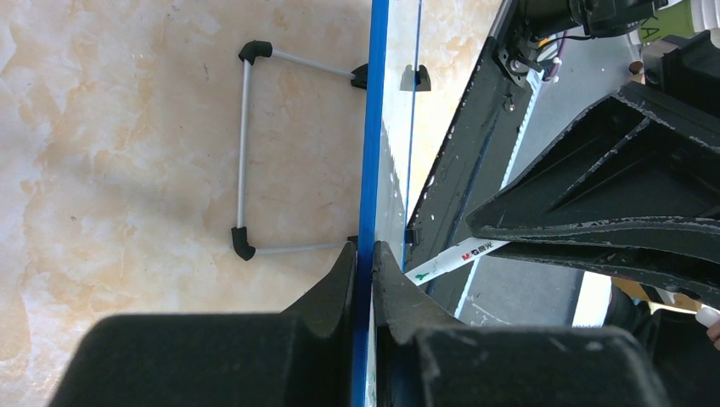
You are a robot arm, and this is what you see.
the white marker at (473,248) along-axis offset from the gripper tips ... 0.014 m.
